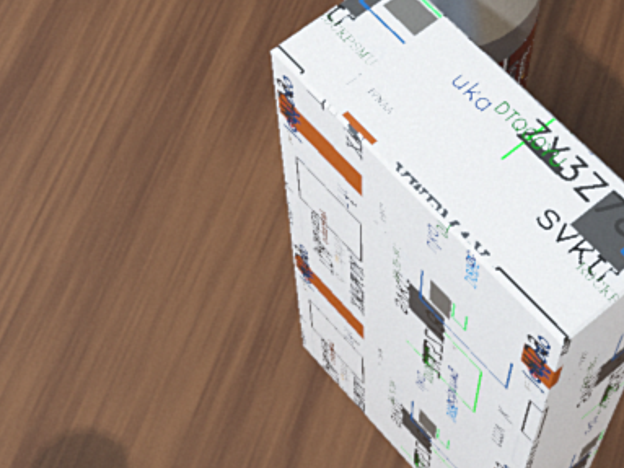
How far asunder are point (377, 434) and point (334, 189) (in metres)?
0.141

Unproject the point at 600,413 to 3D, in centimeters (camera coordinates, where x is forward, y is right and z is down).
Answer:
(38.6, 7.9, 4.9)

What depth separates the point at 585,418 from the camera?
37.6cm

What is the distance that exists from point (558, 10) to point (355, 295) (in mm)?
202

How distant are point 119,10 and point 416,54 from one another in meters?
0.253

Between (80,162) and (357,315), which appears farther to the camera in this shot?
(80,162)

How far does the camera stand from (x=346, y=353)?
447 millimetres

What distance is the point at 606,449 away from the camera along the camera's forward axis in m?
0.468

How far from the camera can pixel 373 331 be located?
40.6 cm

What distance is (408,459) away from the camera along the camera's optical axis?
18.32 inches

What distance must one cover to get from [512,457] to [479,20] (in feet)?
0.433

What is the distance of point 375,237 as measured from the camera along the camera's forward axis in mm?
353

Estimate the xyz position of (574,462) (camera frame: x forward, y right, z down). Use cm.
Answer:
(41.6, 7.8, 6.7)

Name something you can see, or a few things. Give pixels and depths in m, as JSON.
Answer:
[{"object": "box", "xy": [460, 256], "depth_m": 0.313}]

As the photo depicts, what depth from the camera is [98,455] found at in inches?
18.65

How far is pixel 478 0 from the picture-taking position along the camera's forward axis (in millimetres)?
418
